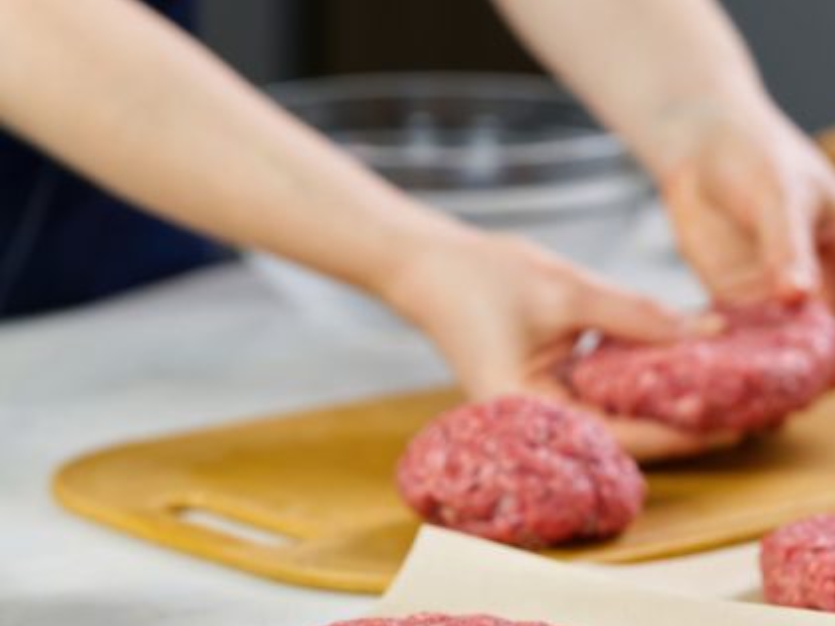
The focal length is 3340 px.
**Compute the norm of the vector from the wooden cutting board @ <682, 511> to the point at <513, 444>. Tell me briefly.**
My estimate is 3.1 inches.

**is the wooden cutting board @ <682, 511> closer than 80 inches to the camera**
Yes

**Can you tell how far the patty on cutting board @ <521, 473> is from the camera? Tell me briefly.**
Its depth is about 44.8 inches.

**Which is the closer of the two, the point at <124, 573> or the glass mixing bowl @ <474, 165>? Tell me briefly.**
The point at <124, 573> is closest.

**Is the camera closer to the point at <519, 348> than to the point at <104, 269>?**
Yes

